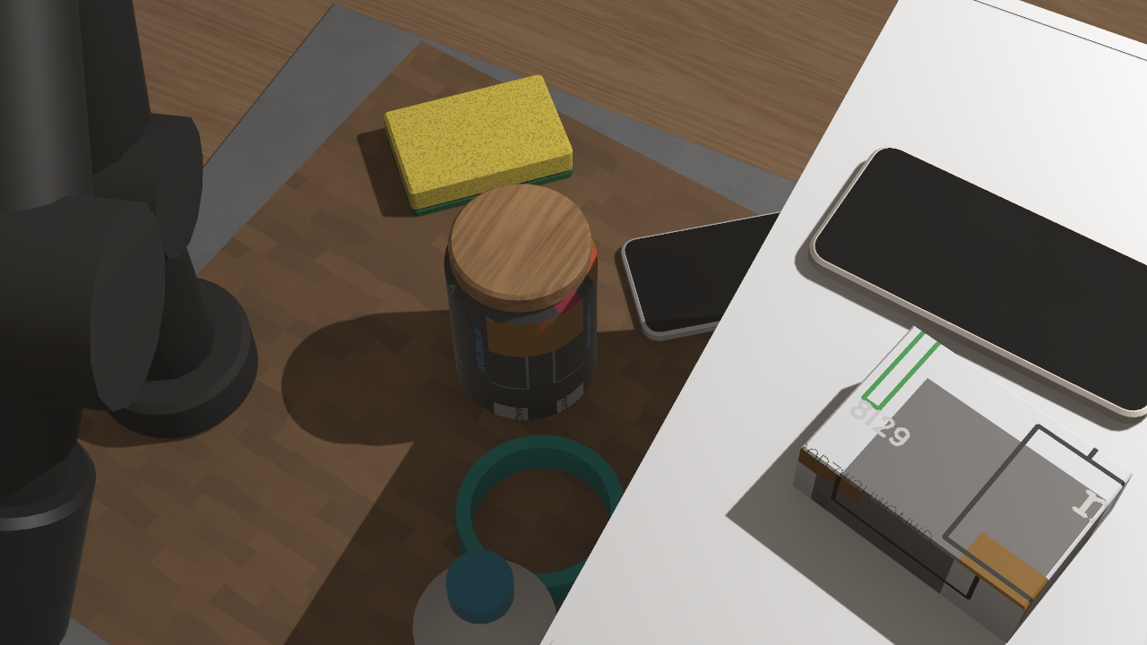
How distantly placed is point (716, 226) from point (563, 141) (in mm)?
109

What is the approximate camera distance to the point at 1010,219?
68.4cm

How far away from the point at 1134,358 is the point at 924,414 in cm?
9.8

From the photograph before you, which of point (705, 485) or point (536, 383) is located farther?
point (536, 383)

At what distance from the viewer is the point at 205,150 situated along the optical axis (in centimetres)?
211.8

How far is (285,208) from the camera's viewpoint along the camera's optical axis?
3.473 ft

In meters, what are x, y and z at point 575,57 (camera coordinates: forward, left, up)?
(2.197, -0.003, 0.343)

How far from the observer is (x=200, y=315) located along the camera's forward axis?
3.060 feet

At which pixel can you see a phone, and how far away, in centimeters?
(993, 279), 66.9 centimeters

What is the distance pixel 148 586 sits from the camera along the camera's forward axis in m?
0.920

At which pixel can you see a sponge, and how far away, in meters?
[478,143], 1.052 meters

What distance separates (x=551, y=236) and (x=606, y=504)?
0.158 metres

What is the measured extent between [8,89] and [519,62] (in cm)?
166.5

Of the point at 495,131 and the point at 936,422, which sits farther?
the point at 495,131

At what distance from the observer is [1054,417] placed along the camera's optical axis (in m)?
0.644

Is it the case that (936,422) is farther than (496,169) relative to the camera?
No

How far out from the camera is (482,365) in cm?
93.1

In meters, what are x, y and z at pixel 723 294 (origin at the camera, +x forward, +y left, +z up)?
(1.011, -0.089, 0.017)

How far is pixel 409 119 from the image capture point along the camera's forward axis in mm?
1063
